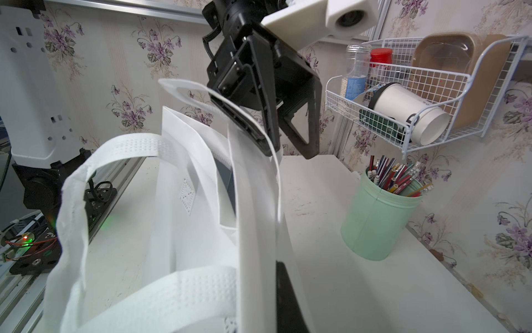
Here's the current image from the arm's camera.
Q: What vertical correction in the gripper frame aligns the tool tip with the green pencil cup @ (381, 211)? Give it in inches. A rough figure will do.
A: 5 in down.
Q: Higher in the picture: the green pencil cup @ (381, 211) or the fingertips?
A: The green pencil cup @ (381, 211).
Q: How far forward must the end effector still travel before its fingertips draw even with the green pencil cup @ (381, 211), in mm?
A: 206 mm.
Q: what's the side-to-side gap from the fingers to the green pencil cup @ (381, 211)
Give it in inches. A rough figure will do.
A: 8 in right.
